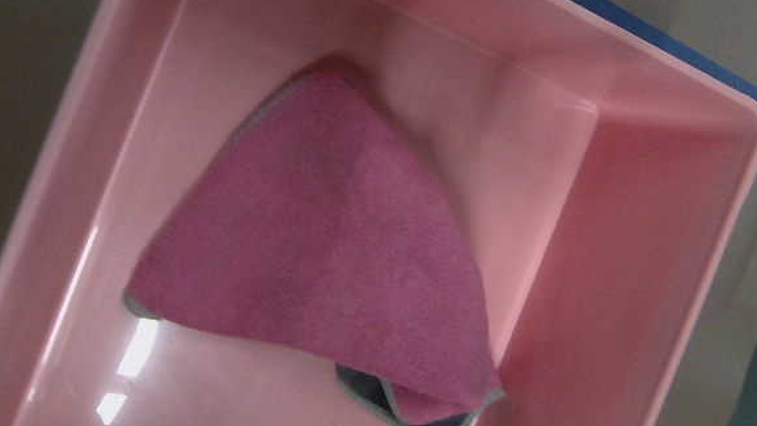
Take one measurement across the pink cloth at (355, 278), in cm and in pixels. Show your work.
Actual size ≈ 18.9 cm
Edges: (210, 166), (497, 388)
Apparent size = √((497 - 210)² + (388 - 166)²) = 363 px
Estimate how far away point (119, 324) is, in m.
0.28
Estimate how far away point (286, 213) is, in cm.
27.7
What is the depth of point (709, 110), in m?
0.25
